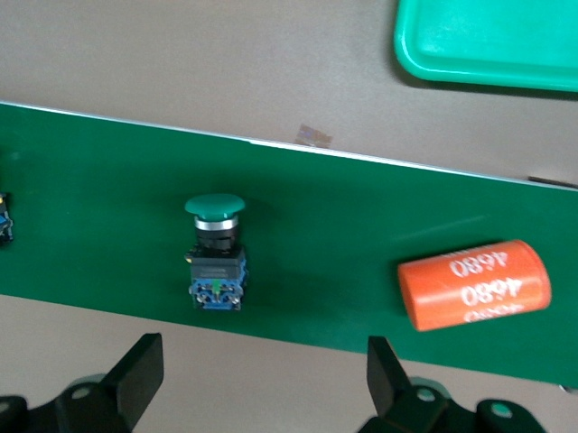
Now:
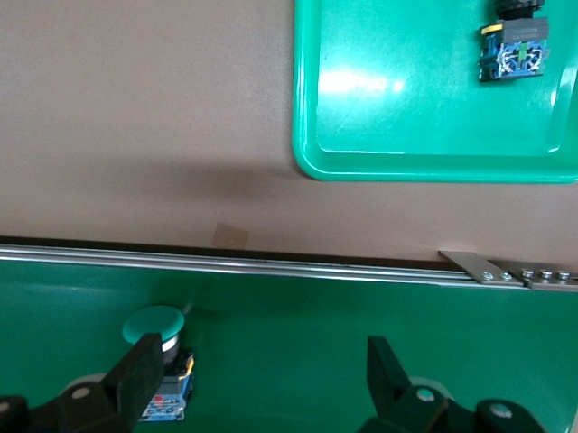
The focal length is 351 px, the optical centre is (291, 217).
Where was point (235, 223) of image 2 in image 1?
[319, 126]
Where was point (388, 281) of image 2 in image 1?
[490, 179]
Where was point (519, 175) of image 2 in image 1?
out of view
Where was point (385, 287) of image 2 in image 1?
[486, 185]
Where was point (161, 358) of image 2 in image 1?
on the gripper
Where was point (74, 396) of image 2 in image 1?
on the gripper
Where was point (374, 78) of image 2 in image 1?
out of view
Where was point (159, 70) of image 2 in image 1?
out of view
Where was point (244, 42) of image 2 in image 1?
out of view
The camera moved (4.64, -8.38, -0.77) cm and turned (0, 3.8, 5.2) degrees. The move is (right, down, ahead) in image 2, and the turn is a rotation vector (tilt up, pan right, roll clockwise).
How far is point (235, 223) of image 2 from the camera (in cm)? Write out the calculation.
Match in image 1: (319, 126)
Lens distortion: small
Corrected for the turn = (319, 126) rotated by (0, -3.8, -5.2) degrees = (287, 125)
Shift in y = 125 − 223 = -98 px
Pixels from centre = 125 − 217 = -92 px
Depth = (focal length × move down − pixels from centre × move ahead) ÷ shift = (351 × (-8.38) − (-92) × (-0.77)) ÷ (-98) = (-2941.38 − 70.84) ÷ (-98) = -3012.22 ÷ (-98) = 30.7 cm
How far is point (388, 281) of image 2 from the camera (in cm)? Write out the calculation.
Match in image 1: (490, 179)
Lens distortion: small
Corrected for the turn = (490, 179) rotated by (0, -3.8, -5.2) degrees = (456, 164)
Shift in y = 164 − 281 = -117 px
Pixels from centre = 164 − 217 = -53 px
Depth = (focal length × move down − pixels from centre × move ahead) ÷ shift = (351 × (-8.38) − (-53) × (-0.77)) ÷ (-117) = (-2941.38 − 40.81) ÷ (-117) = -2982.19 ÷ (-117) = 25.5 cm
